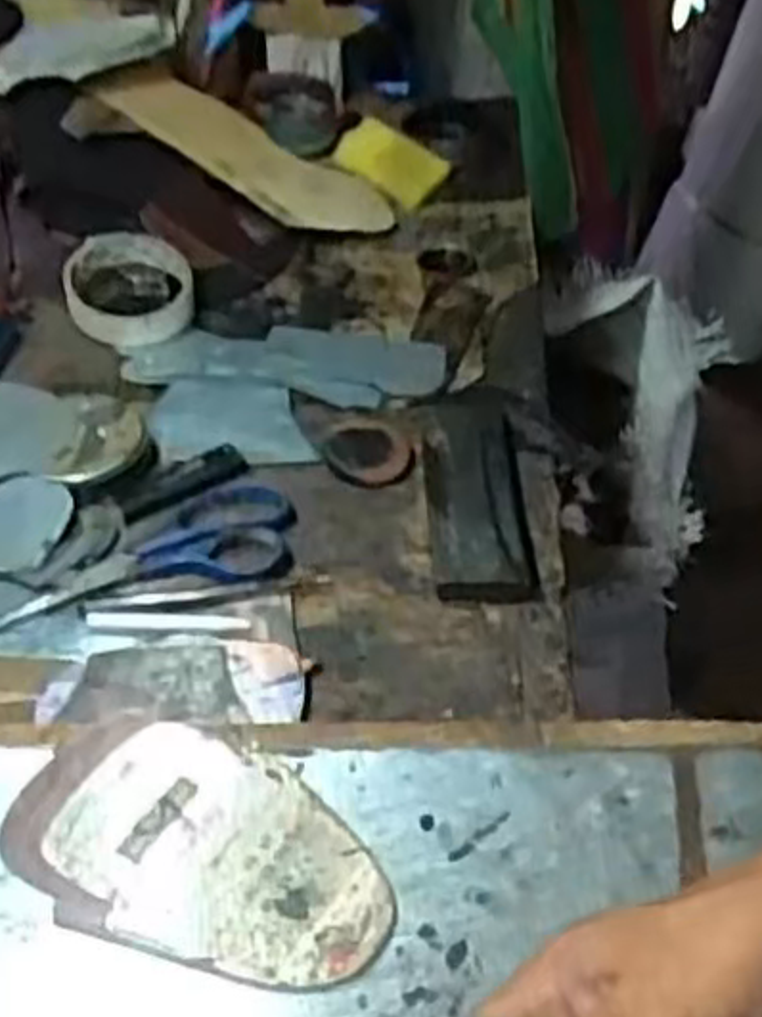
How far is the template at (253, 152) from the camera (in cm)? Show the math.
Opposite edges: (105, 81), (379, 234)
Actual size ≈ 24.5 cm
Size in the image = √((379 − 105)² + (234 − 81)²) = 314 px
Focal length ≈ 1220 px
Distance from the camera = focal length × actual size / size in the image = 1220 × 24.5 / 314 = 95.2 cm
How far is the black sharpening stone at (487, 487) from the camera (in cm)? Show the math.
Opposite edges: (455, 397), (491, 604)
Actual size ≈ 12.5 cm
Size in the image = √((491 − 455)² + (604 − 397)²) = 210 px
Distance from the camera = focal length × actual size / size in the image = 1220 × 12.5 / 210 = 72.6 cm
